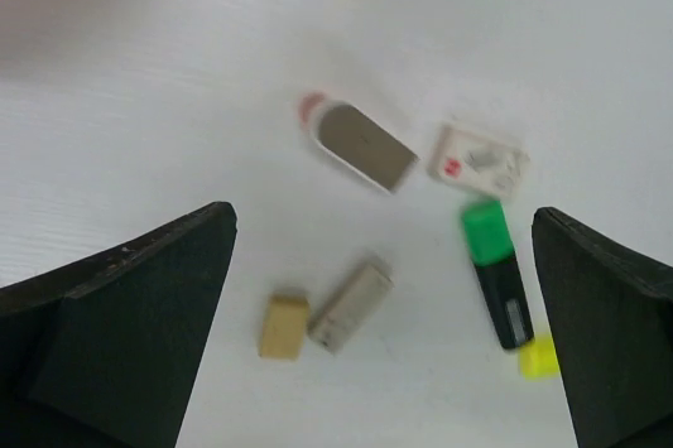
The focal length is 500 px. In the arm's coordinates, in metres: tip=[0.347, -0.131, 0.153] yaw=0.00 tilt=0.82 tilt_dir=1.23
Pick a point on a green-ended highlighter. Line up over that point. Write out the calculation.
Green-ended highlighter: at (489, 241)
Where the gripper would land: (310, 160)
Error right in the image ≈ 0.105 m
Error up in the image ≈ -0.052 m
Image right, in the arm's axes = (cos(yaw), sin(yaw)) = (cos(0.00), sin(0.00)) = (1.000, 0.000)
Image up, in the arm's axes = (-sin(yaw), cos(yaw)) = (0.000, 1.000)
Move = error right × image right + error up × image up = 0.105 × (1.000, 0.000) + (-0.052) × (0.000, 1.000) = (0.105, -0.052) m
Target = tip + move = (0.347, -0.131) + (0.105, -0.052) = (0.452, -0.183) m
Distance to move = √(0.105² + (-0.052)²) = 0.117 m
Lined up before moving (within 0.02 m)? 0.117 ≥ 0.02, so no
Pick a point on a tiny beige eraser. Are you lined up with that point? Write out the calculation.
Tiny beige eraser: at (287, 313)
Where the gripper would land: (310, 160)
Error right in the image ≈ -0.015 m
Error up in the image ≈ -0.085 m
Image right, in the arm's axes = (cos(yaw), sin(yaw)) = (cos(0.00), sin(0.00)) = (1.000, 0.000)
Image up, in the arm's axes = (-sin(yaw), cos(yaw)) = (0.000, 1.000)
Move = error right × image right + error up × image up = -0.015 × (1.000, 0.000) + (-0.085) × (0.000, 1.000) = (-0.015, -0.085) m
Target = tip + move = (0.347, -0.131) + (-0.015, -0.085) = (0.332, -0.216) m
Distance to move = √((-0.015)² + (-0.085)²) = 0.086 m
Lined up (within 0.02 m)? 0.086 ≥ 0.02, so no
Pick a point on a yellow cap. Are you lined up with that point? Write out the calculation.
Yellow cap: at (537, 355)
Where the gripper would land: (310, 160)
Error right in the image ≈ 0.149 m
Error up in the image ≈ -0.138 m
Image right, in the arm's axes = (cos(yaw), sin(yaw)) = (cos(0.00), sin(0.00)) = (1.000, 0.000)
Image up, in the arm's axes = (-sin(yaw), cos(yaw)) = (0.000, 1.000)
Move = error right × image right + error up × image up = 0.149 × (1.000, 0.000) + (-0.138) × (0.000, 1.000) = (0.149, -0.138) m
Target = tip + move = (0.347, -0.131) + (0.149, -0.138) = (0.496, -0.269) m
Distance to move = √(0.149² + (-0.138)²) = 0.203 m
Lined up (within 0.02 m)? 0.203 ≥ 0.02, so no
